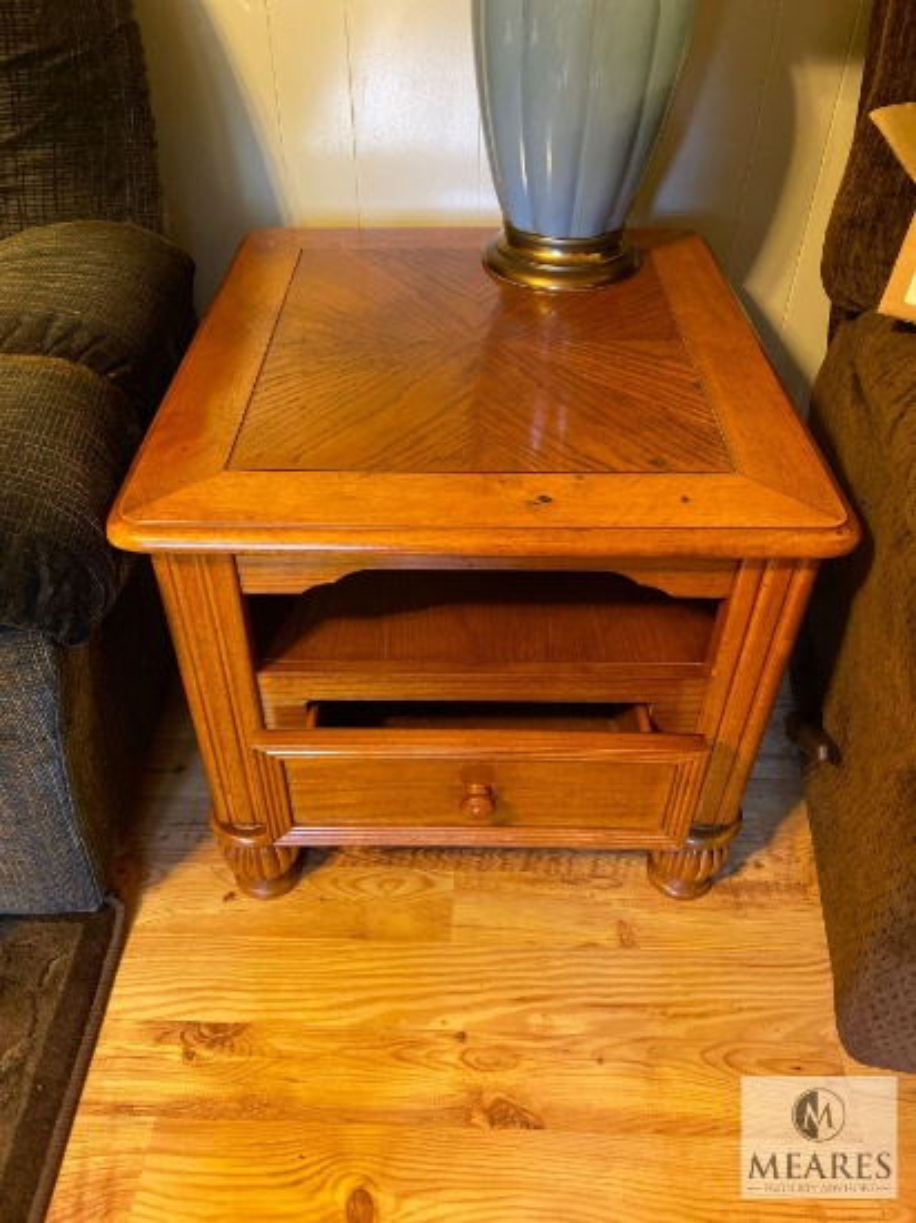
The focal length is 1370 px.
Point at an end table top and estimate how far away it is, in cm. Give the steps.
Location: (476, 410)
Edge pixels: (170, 403), (803, 430)
Apparent size = sqrt((803 - 170)^2 + (430 - 403)^2) = 634 px
Real size: about 56.4 cm
Distance from the camera = focal length * real size / apparent size = 1370 * 56.4 / 634 = 121.9 cm
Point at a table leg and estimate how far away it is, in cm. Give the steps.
Location: (227, 719)
Edge pixels: (192, 554), (267, 897)
Apparent size = sqrt((267 - 192)^2 + (897 - 554)^2) = 351 px
Real size: about 32.8 cm
Distance from the camera = focal length * real size / apparent size = 1370 * 32.8 / 351 = 128.0 cm
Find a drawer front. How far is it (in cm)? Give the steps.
Location: (492, 788)
Edge pixels: (287, 783), (697, 788)
Apparent size = sqrt((697 - 287)^2 + (788 - 783)^2) = 410 px
Real size: about 40.0 cm
Distance from the camera = focal length * real size / apparent size = 1370 * 40.0 / 410 = 133.7 cm
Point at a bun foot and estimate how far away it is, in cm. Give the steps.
Location: (692, 861)
Edge pixels: (659, 890), (739, 823)
Apparent size = sqrt((739 - 659)^2 + (890 - 823)^2) = 104 px
Real size: about 10.8 cm
Distance from the camera = focal length * real size / apparent size = 1370 * 10.8 / 104 = 142.3 cm
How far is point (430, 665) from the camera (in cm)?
127.6
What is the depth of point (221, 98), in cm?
153.9
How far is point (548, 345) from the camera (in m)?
1.318
